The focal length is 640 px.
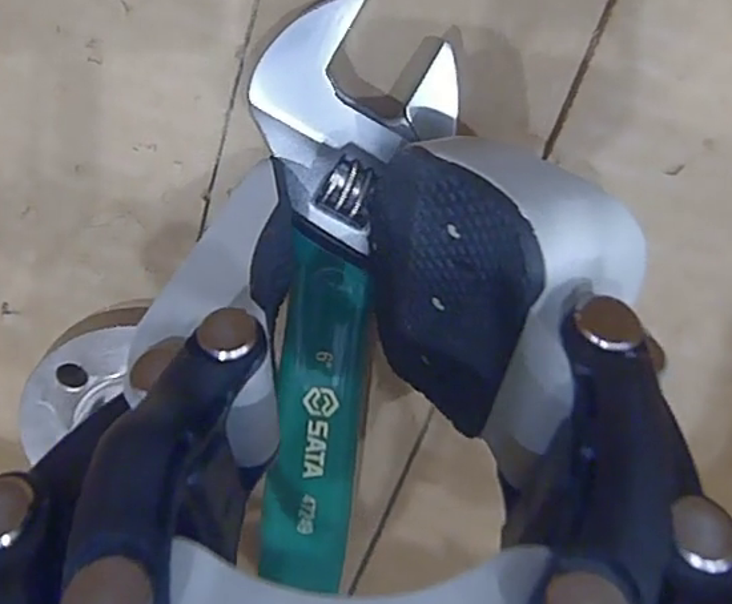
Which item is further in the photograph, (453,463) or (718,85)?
(453,463)

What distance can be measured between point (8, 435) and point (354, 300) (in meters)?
0.10

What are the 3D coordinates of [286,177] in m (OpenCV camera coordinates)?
(-0.015, -0.022, 0.113)

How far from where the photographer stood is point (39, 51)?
11.4 cm

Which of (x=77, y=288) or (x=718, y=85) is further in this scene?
(x=77, y=288)

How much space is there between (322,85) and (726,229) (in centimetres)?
8.5

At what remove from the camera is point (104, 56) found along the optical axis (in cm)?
11.4

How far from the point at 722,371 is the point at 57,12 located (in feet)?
0.51

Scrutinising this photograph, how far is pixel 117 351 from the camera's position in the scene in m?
0.14

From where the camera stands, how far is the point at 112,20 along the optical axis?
11.1cm

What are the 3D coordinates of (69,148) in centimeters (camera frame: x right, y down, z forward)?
(-6.0, -3.0, 12.3)

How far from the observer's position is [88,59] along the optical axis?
0.12m

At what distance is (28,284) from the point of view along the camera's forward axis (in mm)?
138

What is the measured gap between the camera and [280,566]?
0.13m

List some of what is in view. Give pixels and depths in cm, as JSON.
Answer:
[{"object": "green-handled wrench", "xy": [318, 414], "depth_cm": 12.5}]

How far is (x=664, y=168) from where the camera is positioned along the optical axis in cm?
12.1
